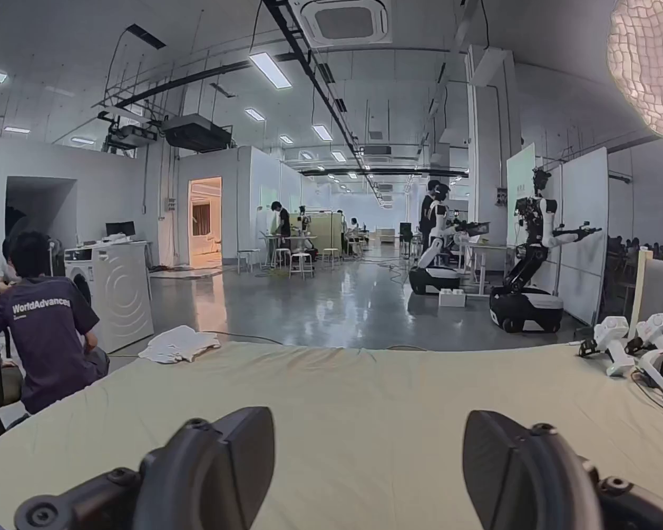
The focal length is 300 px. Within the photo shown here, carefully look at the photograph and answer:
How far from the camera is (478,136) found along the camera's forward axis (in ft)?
16.64

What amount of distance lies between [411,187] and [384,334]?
4945mm

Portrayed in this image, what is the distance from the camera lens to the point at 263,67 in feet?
12.35

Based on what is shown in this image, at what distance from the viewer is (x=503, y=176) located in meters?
5.00

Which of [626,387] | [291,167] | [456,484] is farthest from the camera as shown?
[291,167]

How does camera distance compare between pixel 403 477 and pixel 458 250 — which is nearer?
pixel 403 477

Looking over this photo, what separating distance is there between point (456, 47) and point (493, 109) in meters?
1.54

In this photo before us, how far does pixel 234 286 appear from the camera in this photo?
4892 millimetres

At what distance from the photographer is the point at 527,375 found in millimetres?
700

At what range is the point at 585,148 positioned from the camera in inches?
208.54

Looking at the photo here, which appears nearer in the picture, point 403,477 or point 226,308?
point 403,477

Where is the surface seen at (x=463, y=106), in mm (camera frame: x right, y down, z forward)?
(2887, -3716, 5801)

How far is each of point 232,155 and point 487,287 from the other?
620.1 centimetres

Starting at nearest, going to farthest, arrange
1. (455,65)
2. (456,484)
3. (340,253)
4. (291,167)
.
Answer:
(456,484) < (455,65) < (340,253) < (291,167)

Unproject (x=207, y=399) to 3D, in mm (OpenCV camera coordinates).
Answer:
(-322, 330, 667)

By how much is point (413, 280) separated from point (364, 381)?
3346 mm

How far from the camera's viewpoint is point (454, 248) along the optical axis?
3989 millimetres

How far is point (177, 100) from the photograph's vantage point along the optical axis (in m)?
5.91

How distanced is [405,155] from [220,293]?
215.92 inches

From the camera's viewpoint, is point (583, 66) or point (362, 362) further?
point (583, 66)

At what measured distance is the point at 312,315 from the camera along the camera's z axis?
10.541 feet

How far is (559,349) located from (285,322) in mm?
2544

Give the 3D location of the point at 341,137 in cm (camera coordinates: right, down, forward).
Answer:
(18.2, -327.2, 725.4)
